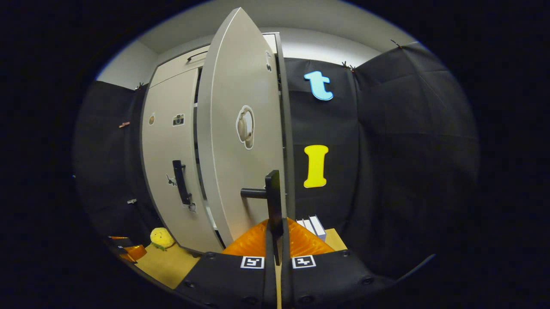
What's the depth to the spot at pixel (373,88)? In cm, please. Tell me briefly. Answer: Roughly 60.5cm from the viewpoint.
Q: distance between the spot at pixel (329,104) and the spot at pixel (166,197)? In cm, please. Answer in a sentence. Answer: They're about 97.5cm apart.
How far is the spot at pixel (166,197) from me, looking through this camera? In cm, please. Tell me briefly. Answer: 31.8cm, roughly.
What's the distance from my viewpoint to the spot at pixel (316,209)? In cm, please. Tell me briefly. Answer: 82.6cm.
How far into the scene is the spot at pixel (355,165), counting from the camera? In cm, please. Tell me briefly. Answer: Roughly 80.8cm from the viewpoint.
